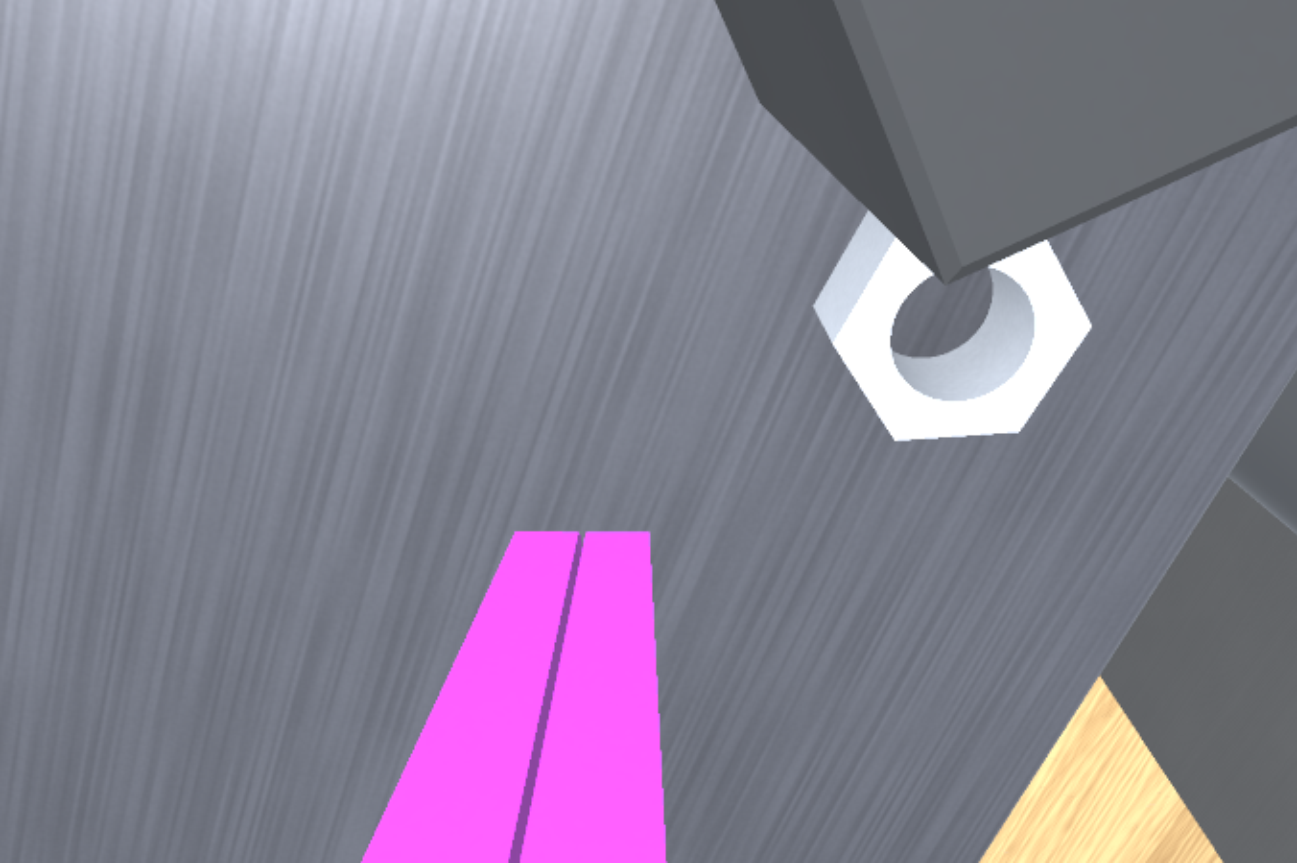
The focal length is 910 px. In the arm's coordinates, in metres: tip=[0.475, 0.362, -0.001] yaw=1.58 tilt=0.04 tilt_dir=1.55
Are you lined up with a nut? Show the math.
Nut: pixel (969, 373)
Where the gripper would land: (603, 438)
Offset right in the picture ≈ 0.045 m
Offset up in the picture ≈ 0.013 m
Picture right, in the arm's axes = (cos(yaw), sin(yaw)) = (cos(1.58), sin(1.58)) = (-0.009, 1.000)
Picture up, in the arm's axes = (-sin(yaw), cos(yaw)) = (-1.000, -0.009)
Move = offset right × picture right + offset up × picture up = 0.045 × (-0.009, 1.000) + 0.013 × (-1.000, -0.009) = (-0.013, 0.045) m
New position = tip + move = (0.475, 0.362) + (-0.013, 0.045) = (0.462, 0.407) m
Distance to move = √((-0.013)² + 0.045²) = 0.047 m
Lined up (within 0.02 m)? 0.047 ≥ 0.02, so no
